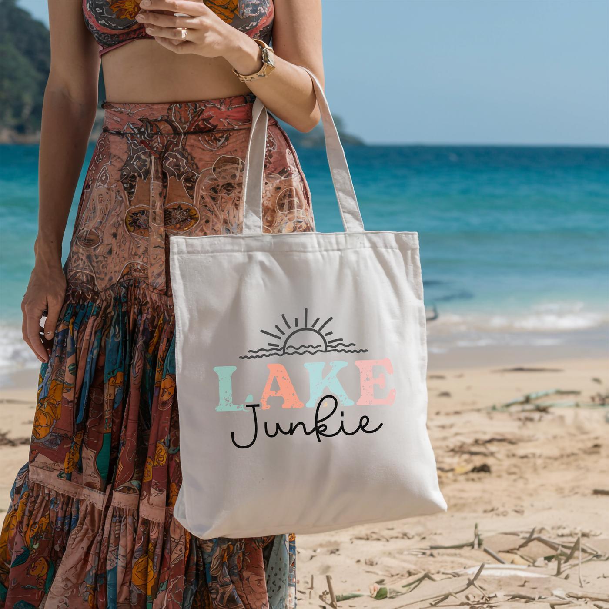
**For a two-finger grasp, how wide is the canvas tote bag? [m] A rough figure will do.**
About 0.3 meters across.

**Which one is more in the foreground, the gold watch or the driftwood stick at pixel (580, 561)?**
Should be the gold watch.

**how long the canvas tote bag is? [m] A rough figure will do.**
0.6 meters end to end.

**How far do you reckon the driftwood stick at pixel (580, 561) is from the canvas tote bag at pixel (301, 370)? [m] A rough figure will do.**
0.9 meters or so.

